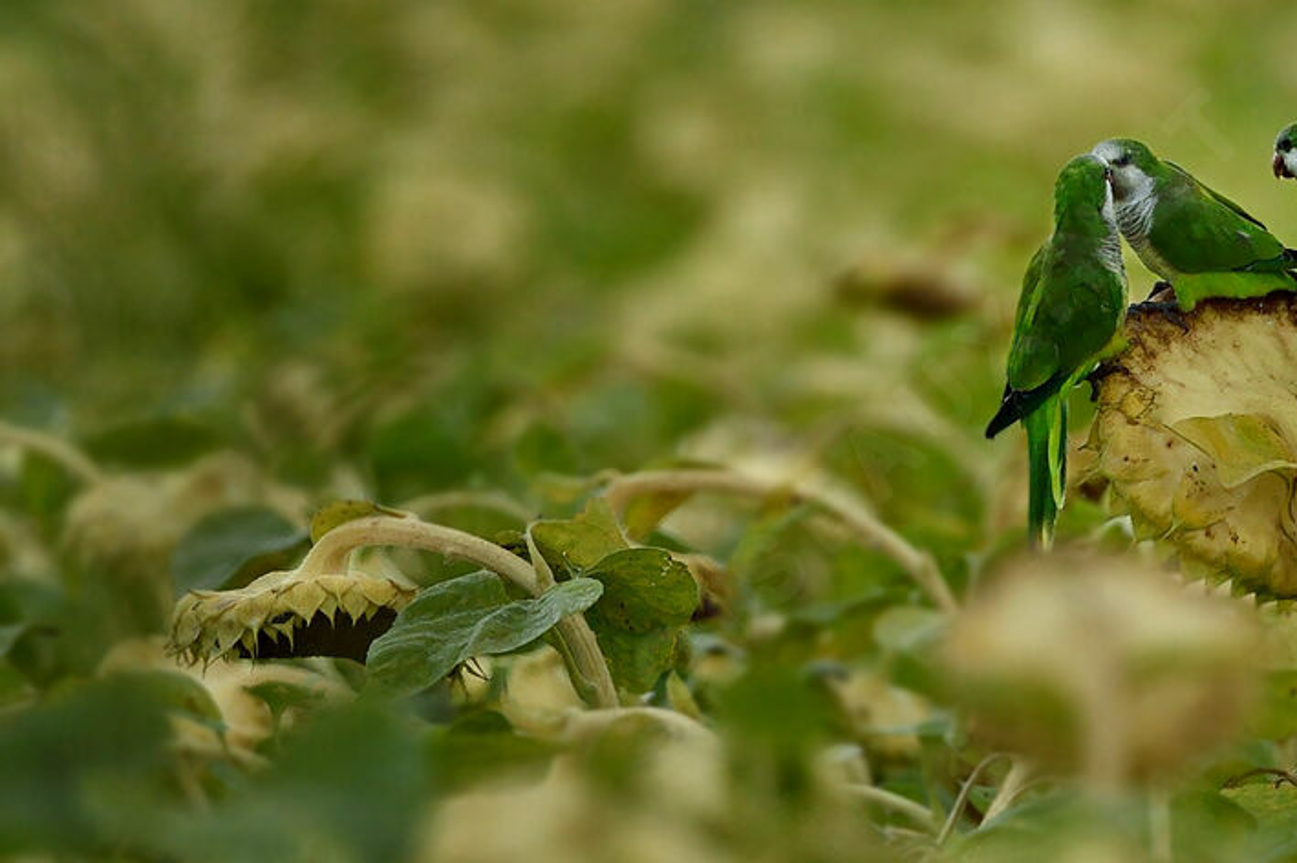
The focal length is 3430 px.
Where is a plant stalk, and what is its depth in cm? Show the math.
Position in the image: (476, 554)
Edge pixels: (344, 525), (615, 686)
Span in pixels = sqrt((615 - 344)**2 + (686 - 525)**2) = 315 px
Physical span ~ 21.5 cm
Distance from the camera = focal length * physical span / span in pixels = 3430 * 21.5 / 315 = 234.1 cm
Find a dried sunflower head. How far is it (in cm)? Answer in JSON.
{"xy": [1252, 430], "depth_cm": 235.6}
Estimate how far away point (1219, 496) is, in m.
2.354
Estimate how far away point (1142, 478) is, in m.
2.354
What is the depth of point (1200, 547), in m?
2.346
